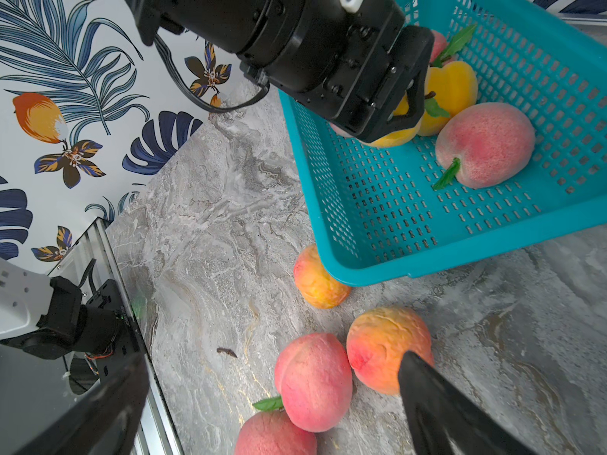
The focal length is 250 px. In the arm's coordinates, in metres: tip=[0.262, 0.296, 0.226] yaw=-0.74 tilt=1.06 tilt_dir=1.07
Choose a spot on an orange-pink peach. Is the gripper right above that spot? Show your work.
Orange-pink peach: pixel (313, 378)
Where the gripper would land: (349, 381)
Error right in the picture ≈ -0.026 m
Error up in the picture ≈ 0.002 m
Picture right, in the arm's axes = (cos(yaw), sin(yaw)) = (cos(-0.74), sin(-0.74)) = (0.738, -0.674)
Picture up, in the arm's axes = (-sin(yaw), cos(yaw)) = (0.674, 0.738)
Move = error right · picture right + error up · picture up = -0.026 · (0.738, -0.674) + 0.002 · (0.674, 0.738) = (-0.018, 0.019) m
New position = tip + move = (0.262, 0.296) + (-0.018, 0.019) = (0.244, 0.315) m
Distance to move = √((-0.018)² + 0.019²) = 0.026 m
Lined up (within 0.02 m)? 0.026 ≥ 0.02, so no
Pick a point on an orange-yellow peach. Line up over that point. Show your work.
Orange-yellow peach: pixel (389, 330)
Where the gripper would land: (349, 381)
Error right in the picture ≈ 0.041 m
Error up in the picture ≈ 0.034 m
Picture right, in the arm's axes = (cos(yaw), sin(yaw)) = (cos(-0.74), sin(-0.74)) = (0.738, -0.674)
Picture up, in the arm's axes = (-sin(yaw), cos(yaw)) = (0.674, 0.738)
Move = error right · picture right + error up · picture up = 0.041 · (0.738, -0.674) + 0.034 · (0.674, 0.738) = (0.053, -0.003) m
New position = tip + move = (0.262, 0.296) + (0.053, -0.003) = (0.315, 0.293) m
Distance to move = √(0.053² + (-0.003)²) = 0.053 m
Lined up before moving (within 0.02 m)? 0.053 ≥ 0.02, so no
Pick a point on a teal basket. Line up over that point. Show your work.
Teal basket: pixel (392, 228)
Where the gripper would land: (349, 381)
Error right in the picture ≈ 0.066 m
Error up in the picture ≈ 0.154 m
Picture right, in the arm's axes = (cos(yaw), sin(yaw)) = (cos(-0.74), sin(-0.74)) = (0.738, -0.674)
Picture up, in the arm's axes = (-sin(yaw), cos(yaw)) = (0.674, 0.738)
Move = error right · picture right + error up · picture up = 0.066 · (0.738, -0.674) + 0.154 · (0.674, 0.738) = (0.153, 0.069) m
New position = tip + move = (0.262, 0.296) + (0.153, 0.069) = (0.415, 0.365) m
Distance to move = √(0.153² + 0.069²) = 0.168 m
Lined up before moving (within 0.02 m)? 0.168 ≥ 0.02, so no
